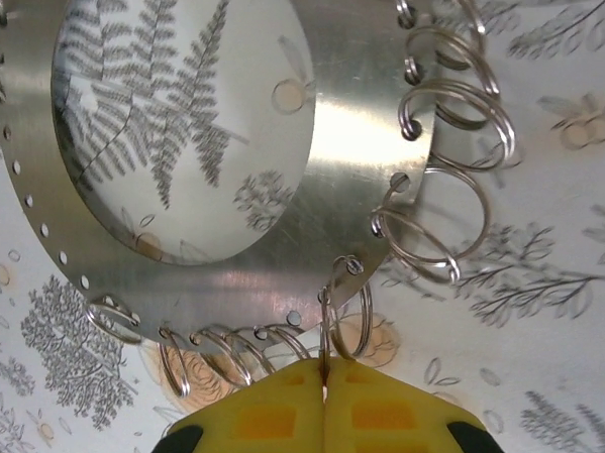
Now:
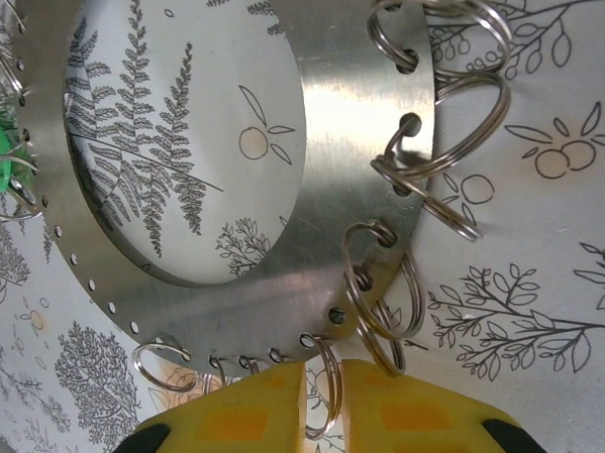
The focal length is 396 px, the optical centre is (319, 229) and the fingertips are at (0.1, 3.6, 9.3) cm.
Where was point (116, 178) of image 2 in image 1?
[122, 124]
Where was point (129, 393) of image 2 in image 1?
[113, 351]
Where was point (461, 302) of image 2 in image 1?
[480, 256]
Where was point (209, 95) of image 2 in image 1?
[244, 44]
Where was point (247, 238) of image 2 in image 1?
[271, 191]
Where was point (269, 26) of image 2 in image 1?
out of view
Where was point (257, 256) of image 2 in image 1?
[278, 210]
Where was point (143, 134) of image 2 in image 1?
[161, 79]
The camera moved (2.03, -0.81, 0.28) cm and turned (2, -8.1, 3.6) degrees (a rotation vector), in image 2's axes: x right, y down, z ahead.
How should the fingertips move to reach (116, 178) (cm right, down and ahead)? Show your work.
Match in image 1: (122, 124)
Lens distortion: small
Without the rotation = (122, 124) rotated by (-2, 8.1, -3.6) degrees = (184, 154)
Shift in x = 184 − 116 = 68 px
Pixels from centre = 184 − 319 = -135 px
Depth = (focal length × move right − pixels from centre × move ahead) ÷ shift = (396 × 2.03 − (-135) × 0.28) ÷ 68 = (803.88 − (-37.8)) ÷ 68 = 841.68 ÷ 68 = 12.4 cm
Right of the camera = (x − centre x) × depth ÷ focal length = (116 − 319) × 12.4 ÷ 396 = -6.4 cm
Down from the camera = (y − centre y) × depth ÷ focal length = (178 − 229) × 12.4 ÷ 396 = -1.6 cm
Offset = (right, down, depth) − fingertips = (-6.4, -1.6, 12.4) − (0.1, 3.6, 9.3) = (-6.5, -5.2, 3.1) cm
Is that point where the fingertips would close? no
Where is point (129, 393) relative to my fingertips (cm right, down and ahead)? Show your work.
Match in image 1: (113, 351)
Lens distortion: small
Without the rotation = (113, 351) rotated by (-2, 8.1, -3.6) degrees = (186, 369)
Shift in x = 186 − 129 = 57 px
Pixels from centre = 186 − 319 = -133 px
Depth = (focal length × move right − pixels from centre × move ahead) ÷ shift = (396 × 2.03 − (-133) × 0.28) ÷ 57 = (803.88 − (-37.24)) ÷ 57 = 841.12 ÷ 57 = 14.8 cm
Right of the camera = (x − centre x) × depth ÷ focal length = (129 − 319) × 14.8 ÷ 396 = -7.1 cm
Down from the camera = (y − centre y) × depth ÷ focal length = (393 − 229) × 14.8 ÷ 396 = 6.1 cm
Offset = (right, down, depth) − fingertips = (-7.1, 6.1, 14.8) − (0.1, 3.6, 9.3) = (-7.2, 2.5, 5.5) cm
Is that point where the fingertips would close? no
